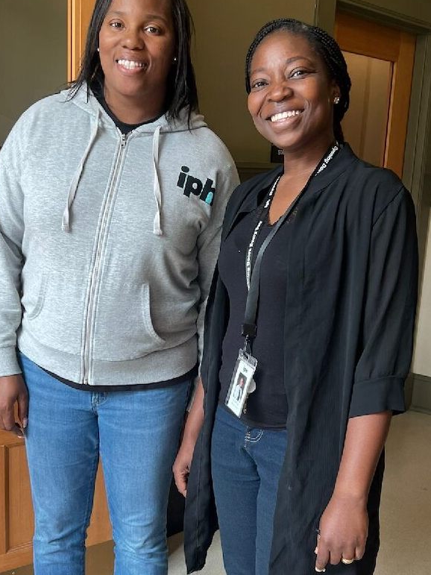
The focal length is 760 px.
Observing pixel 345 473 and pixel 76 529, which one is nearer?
pixel 345 473

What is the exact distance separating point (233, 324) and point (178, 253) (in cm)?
26

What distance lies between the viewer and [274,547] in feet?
4.07

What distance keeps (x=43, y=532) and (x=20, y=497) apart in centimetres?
40

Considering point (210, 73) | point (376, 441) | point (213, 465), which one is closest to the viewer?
point (376, 441)

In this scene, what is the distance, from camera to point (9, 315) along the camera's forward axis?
157 centimetres

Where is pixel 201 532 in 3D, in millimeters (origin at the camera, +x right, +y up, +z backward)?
(-27, -486, -1484)

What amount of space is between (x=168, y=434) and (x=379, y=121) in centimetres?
280

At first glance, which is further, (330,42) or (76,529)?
(76,529)

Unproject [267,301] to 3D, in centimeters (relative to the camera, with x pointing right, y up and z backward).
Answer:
(9, -2, -126)

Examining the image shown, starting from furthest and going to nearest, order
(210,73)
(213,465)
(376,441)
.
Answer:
1. (210,73)
2. (213,465)
3. (376,441)

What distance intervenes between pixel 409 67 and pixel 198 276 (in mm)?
2803

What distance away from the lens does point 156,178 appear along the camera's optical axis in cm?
150

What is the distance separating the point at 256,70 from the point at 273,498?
72 centimetres

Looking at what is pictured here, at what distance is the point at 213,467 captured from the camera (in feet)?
4.60

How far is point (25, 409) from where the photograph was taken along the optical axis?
5.27ft

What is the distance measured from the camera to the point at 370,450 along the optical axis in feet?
3.86

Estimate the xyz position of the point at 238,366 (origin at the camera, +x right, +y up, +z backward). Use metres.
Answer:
(0.04, -0.14, -1.30)

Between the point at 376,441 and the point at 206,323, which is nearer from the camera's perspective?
the point at 376,441

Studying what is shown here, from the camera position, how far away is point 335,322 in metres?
1.20

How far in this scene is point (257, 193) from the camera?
1394mm

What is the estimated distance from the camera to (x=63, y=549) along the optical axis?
1.64m

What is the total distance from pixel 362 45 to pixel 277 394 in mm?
2835
